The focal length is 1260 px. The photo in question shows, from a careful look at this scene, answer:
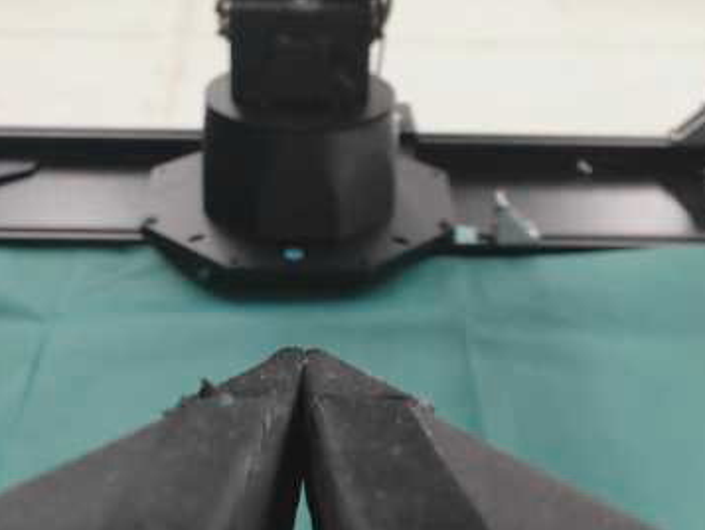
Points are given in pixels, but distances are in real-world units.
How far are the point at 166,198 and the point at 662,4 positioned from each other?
2.81 metres

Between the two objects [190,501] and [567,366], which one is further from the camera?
[567,366]

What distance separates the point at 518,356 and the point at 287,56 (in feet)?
0.64

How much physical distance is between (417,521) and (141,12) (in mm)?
3143

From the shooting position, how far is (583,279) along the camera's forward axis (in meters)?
0.71

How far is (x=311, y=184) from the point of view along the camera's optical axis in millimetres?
677

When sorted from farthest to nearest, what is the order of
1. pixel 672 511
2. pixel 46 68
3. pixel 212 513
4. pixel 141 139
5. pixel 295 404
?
pixel 46 68 → pixel 141 139 → pixel 672 511 → pixel 295 404 → pixel 212 513

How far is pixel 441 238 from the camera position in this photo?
0.72 m

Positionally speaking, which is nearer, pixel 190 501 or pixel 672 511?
pixel 190 501

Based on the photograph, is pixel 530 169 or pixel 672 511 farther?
pixel 530 169

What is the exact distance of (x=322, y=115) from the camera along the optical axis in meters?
0.67

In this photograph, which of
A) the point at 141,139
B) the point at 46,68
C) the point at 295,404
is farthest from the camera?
the point at 46,68

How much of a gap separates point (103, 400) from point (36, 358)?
0.171 ft

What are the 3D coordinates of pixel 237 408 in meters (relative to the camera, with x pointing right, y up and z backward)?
(-0.009, -0.011, -0.098)

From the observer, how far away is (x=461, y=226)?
2.475ft

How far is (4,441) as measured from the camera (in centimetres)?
55.2

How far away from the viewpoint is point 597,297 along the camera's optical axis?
27.24 inches

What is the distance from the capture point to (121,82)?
8.978ft

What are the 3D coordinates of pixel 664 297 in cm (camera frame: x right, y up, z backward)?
(17.0, -1.8, -69.6)

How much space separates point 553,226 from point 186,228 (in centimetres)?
22.6

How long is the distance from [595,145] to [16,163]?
0.38 m

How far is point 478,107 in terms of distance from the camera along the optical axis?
2.72 metres

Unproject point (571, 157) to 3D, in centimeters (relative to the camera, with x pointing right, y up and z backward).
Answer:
(14.7, 7.2, -85.7)
